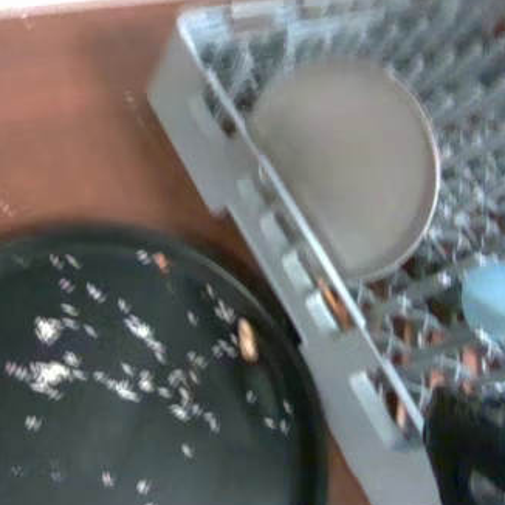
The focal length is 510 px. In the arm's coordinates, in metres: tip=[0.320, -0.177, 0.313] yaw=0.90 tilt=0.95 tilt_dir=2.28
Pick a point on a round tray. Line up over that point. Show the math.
Round tray: at (65, 336)
Spot straight below the gripper: (68, 470)
Gap right in the picture: about -0.012 m
Gap up in the picture: about 0.099 m
Picture right, in the arm's axes = (cos(yaw), sin(yaw)) = (cos(0.90), sin(0.90)) = (0.622, 0.783)
Picture up, in the arm's axes = (-sin(yaw), cos(yaw)) = (-0.783, 0.622)
Move = gap right * picture right + gap up * picture up = -0.012 * (0.622, 0.783) + 0.099 * (-0.783, 0.622) = (-0.085, 0.052) m
New position = tip + move = (0.320, -0.177) + (-0.085, 0.052) = (0.235, -0.125) m
Length of the move = sqrt((-0.085)^2 + 0.052^2) = 0.100 m
Lined up already (within 0.02 m)? 0.100 >= 0.02, so no
